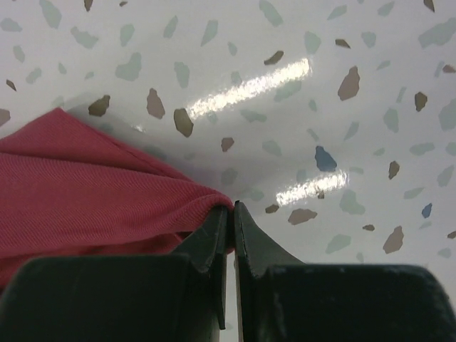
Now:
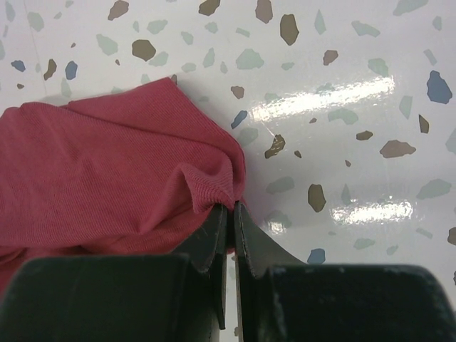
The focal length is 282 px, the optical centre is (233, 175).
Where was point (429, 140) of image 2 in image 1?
[326, 204]
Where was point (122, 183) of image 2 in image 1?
hidden
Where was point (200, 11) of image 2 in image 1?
[90, 113]
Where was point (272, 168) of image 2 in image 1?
hidden
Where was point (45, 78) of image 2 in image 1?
out of view
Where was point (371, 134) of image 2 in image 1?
[278, 206]
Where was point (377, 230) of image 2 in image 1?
hidden
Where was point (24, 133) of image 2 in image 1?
out of view
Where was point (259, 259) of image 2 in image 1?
on the gripper
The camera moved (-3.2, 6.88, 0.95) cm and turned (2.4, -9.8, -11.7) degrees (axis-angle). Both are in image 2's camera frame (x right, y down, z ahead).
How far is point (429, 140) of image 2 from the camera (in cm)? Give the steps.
Match in image 1: (326, 204)
Lens distortion: small
With the camera's turn undone = (326, 204) rotated by (-2.4, 9.8, 11.7) degrees = (374, 244)
Disparity in y = 244 - 140 = 104 px
Pixels from centre = 244 - 175 = 69 px
Depth = (focal length × move down - pixels from centre × move ahead) / disparity = (282 × 6.88 - 69 × 0.95) / 104 = (1940.16 - 65.55) / 104 = 1874.61 / 104 = 18.0 cm
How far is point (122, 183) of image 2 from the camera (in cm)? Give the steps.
Match in image 1: hidden, so can't triangulate
Depth ≈ 21.3 cm
